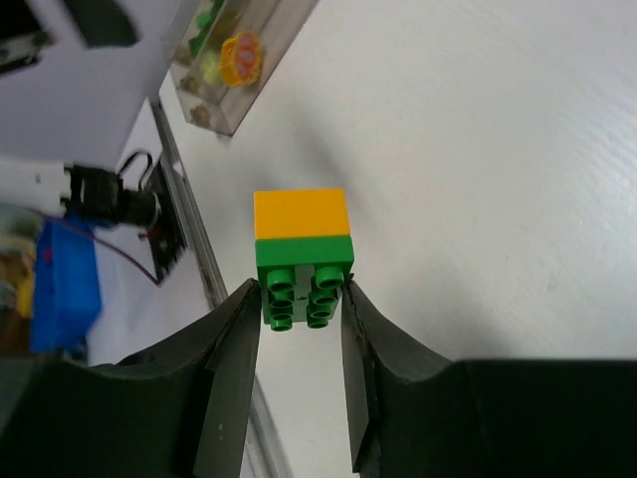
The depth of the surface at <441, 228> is 29 centimeters.
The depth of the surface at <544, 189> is 24 centimeters.
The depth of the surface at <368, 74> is 37 centimeters.
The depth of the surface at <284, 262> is 12 centimeters.
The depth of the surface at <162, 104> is 76 centimeters.
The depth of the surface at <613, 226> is 22 centimeters.
